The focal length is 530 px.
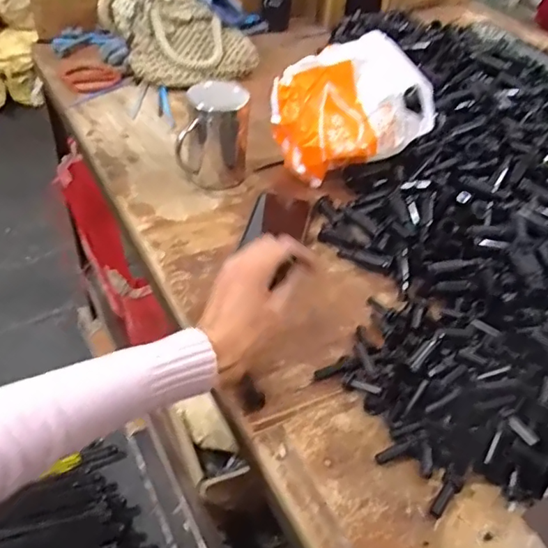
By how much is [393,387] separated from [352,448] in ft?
0.23

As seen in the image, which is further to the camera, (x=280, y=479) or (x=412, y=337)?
(x=412, y=337)

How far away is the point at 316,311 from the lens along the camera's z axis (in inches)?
22.50

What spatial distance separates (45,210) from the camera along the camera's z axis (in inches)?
65.66

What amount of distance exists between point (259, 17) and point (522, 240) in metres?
0.78

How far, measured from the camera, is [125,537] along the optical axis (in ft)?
3.35

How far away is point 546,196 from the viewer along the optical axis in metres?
0.68

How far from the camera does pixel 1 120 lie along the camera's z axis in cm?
196.1

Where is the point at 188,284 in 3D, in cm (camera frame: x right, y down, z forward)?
(-9.5, 1.2, 58.7)

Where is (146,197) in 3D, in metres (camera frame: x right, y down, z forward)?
(-0.165, -0.099, 0.684)

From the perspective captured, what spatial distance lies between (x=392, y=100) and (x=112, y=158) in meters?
0.38

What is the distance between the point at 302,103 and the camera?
0.64 m

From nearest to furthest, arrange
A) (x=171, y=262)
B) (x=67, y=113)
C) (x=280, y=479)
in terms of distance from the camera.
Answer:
(x=280, y=479) → (x=171, y=262) → (x=67, y=113)

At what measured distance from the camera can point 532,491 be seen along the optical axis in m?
0.44

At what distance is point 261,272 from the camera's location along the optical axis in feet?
1.49

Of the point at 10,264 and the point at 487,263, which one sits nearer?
the point at 487,263

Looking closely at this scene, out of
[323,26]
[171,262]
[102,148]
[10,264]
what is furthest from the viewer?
[10,264]

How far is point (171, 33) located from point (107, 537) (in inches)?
36.53

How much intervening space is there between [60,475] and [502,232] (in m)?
0.99

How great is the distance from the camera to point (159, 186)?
27.53 inches

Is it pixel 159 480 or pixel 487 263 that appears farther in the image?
pixel 159 480

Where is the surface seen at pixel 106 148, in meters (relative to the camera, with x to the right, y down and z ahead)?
(-0.238, -0.178, 0.754)

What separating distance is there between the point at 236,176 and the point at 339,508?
1.478ft
